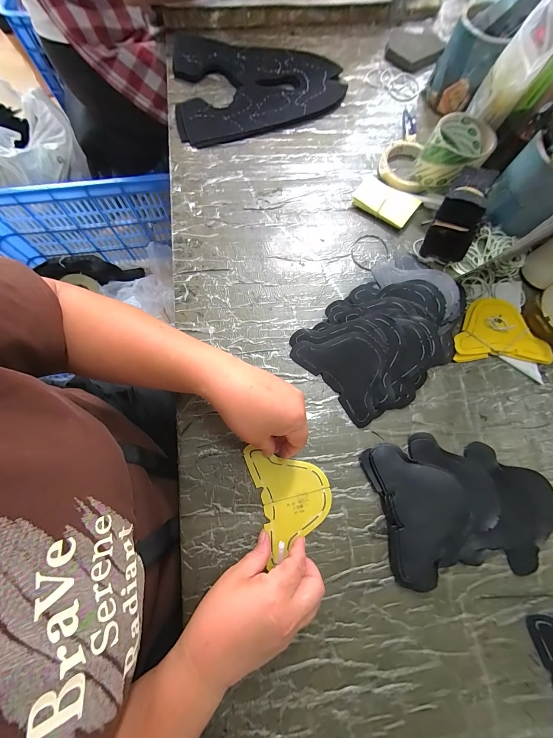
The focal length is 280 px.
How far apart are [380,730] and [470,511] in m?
0.23

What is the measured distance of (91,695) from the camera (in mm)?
173

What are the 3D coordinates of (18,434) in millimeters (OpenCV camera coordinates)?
(-167, 42, 179)

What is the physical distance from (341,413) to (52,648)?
0.31m

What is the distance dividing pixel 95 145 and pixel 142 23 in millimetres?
342

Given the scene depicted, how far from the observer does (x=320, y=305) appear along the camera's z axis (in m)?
0.40

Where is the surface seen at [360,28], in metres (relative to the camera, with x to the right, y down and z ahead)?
(0.169, -0.681, 0.554)

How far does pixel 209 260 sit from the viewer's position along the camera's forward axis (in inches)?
15.93

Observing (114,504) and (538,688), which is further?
(538,688)

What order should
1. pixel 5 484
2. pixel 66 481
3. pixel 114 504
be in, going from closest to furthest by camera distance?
pixel 5 484 → pixel 66 481 → pixel 114 504

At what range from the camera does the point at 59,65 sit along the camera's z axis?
615 mm

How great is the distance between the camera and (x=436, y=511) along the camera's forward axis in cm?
31.2

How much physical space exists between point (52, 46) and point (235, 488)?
927 millimetres

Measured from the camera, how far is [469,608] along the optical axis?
11.92 inches

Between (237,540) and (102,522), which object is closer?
(102,522)

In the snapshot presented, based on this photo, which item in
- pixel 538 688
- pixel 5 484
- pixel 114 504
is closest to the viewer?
pixel 5 484

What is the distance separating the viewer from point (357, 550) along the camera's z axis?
1.031 ft

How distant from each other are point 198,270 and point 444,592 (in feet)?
1.63

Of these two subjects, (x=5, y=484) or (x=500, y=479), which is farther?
(x=500, y=479)

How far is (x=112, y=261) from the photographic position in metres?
0.87

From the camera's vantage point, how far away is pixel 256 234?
1.382 feet

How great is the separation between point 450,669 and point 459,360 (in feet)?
1.12

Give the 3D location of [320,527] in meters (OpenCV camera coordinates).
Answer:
(0.050, 0.182, 0.318)
